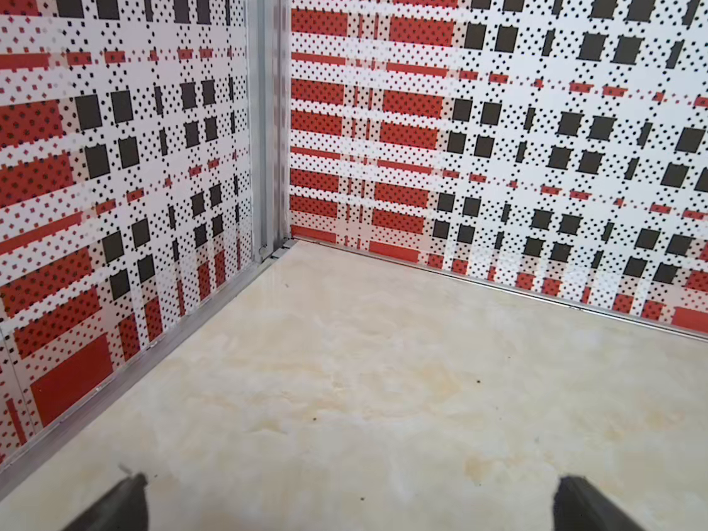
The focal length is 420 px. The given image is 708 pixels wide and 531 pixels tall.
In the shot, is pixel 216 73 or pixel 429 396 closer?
pixel 429 396

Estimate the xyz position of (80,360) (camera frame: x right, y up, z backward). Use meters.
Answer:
(-0.227, -0.073, -0.352)

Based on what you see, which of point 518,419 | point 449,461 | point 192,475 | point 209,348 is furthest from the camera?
point 209,348

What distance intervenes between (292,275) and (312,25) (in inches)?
10.38

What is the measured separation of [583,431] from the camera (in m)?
0.313

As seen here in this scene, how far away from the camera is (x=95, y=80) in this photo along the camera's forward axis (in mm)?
310

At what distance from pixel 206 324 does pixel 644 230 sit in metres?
0.464

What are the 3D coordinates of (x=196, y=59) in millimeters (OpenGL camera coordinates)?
(-150, 183, -401)

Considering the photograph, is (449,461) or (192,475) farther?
(449,461)

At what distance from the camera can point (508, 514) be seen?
25.4cm

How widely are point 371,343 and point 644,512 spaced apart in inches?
8.43

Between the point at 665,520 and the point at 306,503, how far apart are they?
0.216m

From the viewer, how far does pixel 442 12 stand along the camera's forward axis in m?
0.433

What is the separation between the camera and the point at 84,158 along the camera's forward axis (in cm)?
31.6

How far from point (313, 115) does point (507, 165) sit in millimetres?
235

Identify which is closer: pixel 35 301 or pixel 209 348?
pixel 35 301

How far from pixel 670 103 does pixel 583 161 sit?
86 mm

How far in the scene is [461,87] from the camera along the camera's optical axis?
458 millimetres

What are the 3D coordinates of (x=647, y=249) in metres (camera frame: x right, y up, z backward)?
(0.324, 0.017, -0.472)

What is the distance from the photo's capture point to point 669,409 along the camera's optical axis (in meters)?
0.339

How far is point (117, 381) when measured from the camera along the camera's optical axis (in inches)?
15.14

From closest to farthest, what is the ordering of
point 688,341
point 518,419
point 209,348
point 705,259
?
1. point 518,419
2. point 209,348
3. point 688,341
4. point 705,259

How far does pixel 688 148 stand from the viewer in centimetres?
42.1
